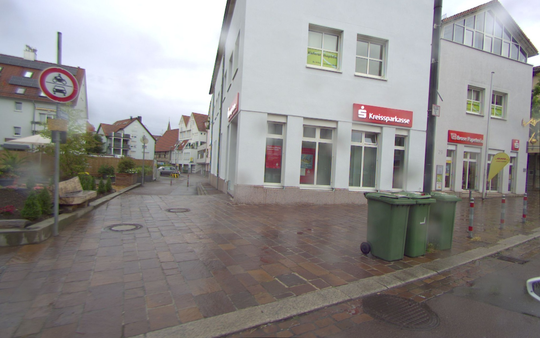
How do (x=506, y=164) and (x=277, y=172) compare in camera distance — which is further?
(x=506, y=164)

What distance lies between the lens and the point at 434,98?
5.24 metres

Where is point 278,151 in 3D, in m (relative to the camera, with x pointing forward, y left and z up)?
(10.75, -0.25, 0.73)

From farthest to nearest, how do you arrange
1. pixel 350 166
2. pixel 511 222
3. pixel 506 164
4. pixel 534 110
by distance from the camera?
1. pixel 534 110
2. pixel 506 164
3. pixel 350 166
4. pixel 511 222

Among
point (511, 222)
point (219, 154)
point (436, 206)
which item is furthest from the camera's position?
point (219, 154)

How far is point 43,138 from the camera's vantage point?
2107 centimetres

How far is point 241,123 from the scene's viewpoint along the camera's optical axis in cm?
1003

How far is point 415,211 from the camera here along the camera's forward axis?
480cm

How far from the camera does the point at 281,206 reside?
10.5m

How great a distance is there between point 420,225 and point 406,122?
818cm

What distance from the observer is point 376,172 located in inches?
465

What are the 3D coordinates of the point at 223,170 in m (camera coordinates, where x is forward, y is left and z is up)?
(14.07, 2.49, 0.01)

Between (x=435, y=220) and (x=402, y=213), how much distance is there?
1210 millimetres

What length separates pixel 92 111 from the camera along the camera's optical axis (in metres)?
5.38

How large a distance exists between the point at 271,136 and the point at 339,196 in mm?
3597

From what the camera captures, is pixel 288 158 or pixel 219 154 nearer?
pixel 288 158

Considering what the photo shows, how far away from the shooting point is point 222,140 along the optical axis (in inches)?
615

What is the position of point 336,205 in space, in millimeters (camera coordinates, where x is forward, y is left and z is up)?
(11089, -2572, -1325)

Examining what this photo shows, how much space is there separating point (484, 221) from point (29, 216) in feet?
31.5

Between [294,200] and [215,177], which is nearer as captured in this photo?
[294,200]

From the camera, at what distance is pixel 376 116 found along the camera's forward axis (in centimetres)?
1149

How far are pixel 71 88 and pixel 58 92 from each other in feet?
0.81

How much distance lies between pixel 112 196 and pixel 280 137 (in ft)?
21.3
